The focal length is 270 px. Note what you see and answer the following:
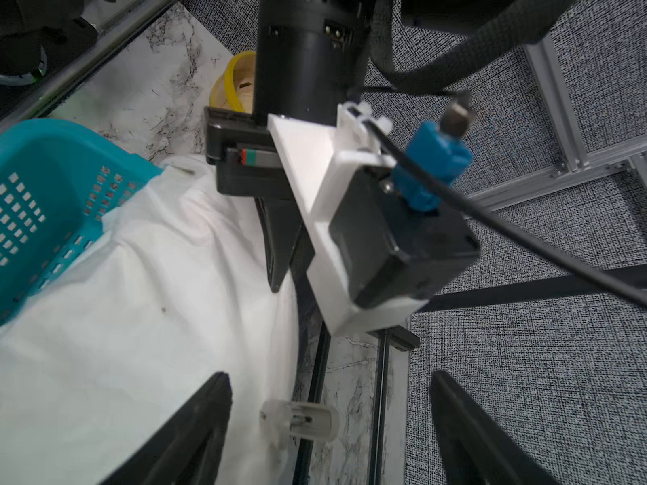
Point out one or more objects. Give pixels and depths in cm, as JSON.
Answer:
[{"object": "t-shirt", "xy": [144, 314], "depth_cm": 15.2}]

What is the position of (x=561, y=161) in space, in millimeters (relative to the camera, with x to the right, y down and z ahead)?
(524, -166, 573)

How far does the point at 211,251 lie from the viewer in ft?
0.573

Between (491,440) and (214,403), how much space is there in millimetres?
75

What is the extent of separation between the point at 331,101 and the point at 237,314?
4.83 inches

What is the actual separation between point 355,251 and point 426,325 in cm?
69.8

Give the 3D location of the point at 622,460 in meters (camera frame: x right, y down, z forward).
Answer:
(0.426, 0.289, 0.379)

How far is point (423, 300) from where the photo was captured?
8.3 centimetres

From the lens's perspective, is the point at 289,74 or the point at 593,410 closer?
the point at 289,74

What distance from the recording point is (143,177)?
247 mm

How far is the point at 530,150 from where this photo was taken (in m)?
0.576

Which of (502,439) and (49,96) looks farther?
(49,96)

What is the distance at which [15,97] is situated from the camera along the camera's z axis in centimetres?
27.9

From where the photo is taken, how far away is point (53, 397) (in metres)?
0.127

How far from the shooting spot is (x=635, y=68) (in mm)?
418

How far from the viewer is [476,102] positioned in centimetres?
52.4

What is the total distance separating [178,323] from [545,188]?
0.759 meters

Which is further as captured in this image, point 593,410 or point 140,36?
point 593,410
